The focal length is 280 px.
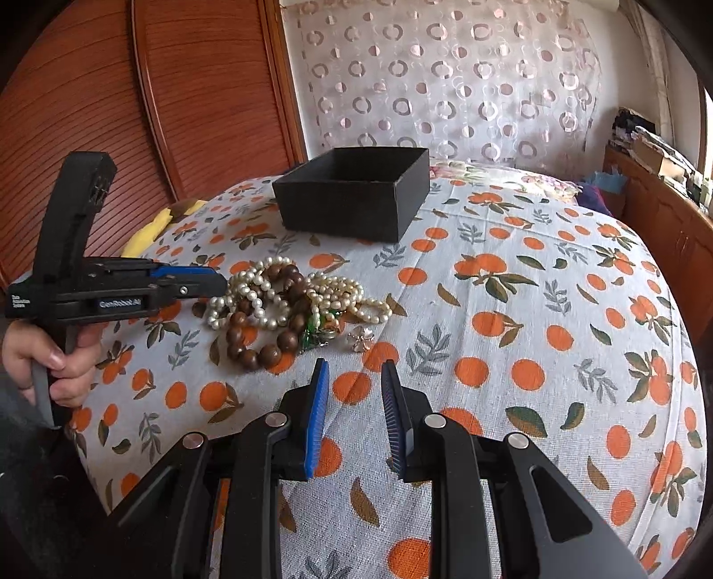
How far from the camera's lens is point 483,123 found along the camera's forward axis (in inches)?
59.74

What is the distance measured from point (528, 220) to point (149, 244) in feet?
2.250

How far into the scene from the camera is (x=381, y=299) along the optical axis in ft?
0.617

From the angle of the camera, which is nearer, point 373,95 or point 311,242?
point 311,242

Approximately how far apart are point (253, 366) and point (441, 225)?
0.677 ft

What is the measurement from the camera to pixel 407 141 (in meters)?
1.861

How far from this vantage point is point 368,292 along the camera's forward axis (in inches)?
7.68

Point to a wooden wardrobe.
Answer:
(134, 112)

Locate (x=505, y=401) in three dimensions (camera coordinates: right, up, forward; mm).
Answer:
(78, -53, 121)

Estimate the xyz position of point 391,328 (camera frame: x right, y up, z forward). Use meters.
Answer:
(0.022, -0.018, 0.169)

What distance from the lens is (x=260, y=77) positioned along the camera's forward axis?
35.88 inches

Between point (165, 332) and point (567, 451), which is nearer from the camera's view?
point (567, 451)

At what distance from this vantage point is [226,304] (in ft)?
0.647

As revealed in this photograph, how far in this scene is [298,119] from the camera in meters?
1.968

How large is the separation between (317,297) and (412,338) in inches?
2.54

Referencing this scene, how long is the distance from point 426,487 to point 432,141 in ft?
7.205

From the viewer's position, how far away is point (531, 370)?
13.0 cm

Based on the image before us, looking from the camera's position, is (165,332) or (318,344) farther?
(165,332)
